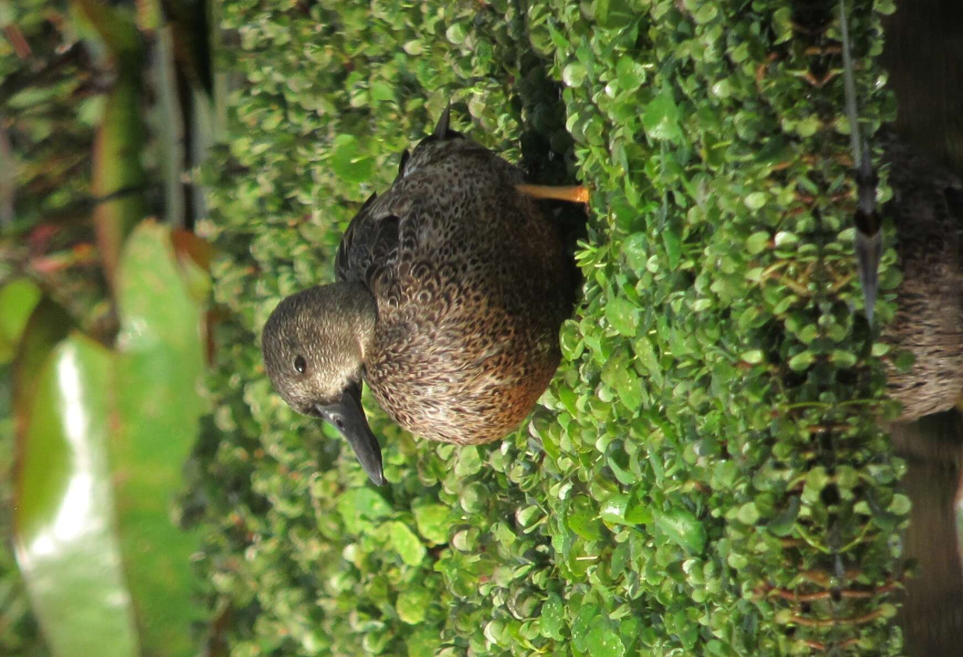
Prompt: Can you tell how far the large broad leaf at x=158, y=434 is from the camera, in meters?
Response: 0.776 m.

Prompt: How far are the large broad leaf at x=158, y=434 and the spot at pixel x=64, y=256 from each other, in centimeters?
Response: 12.1 cm.

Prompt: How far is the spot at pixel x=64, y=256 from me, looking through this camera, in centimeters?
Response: 81.5 cm.

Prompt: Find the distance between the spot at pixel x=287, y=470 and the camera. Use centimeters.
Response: 70.4 cm.

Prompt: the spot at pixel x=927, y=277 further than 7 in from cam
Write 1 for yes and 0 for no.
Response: 1

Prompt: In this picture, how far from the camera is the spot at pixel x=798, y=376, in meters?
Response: 0.425 m.

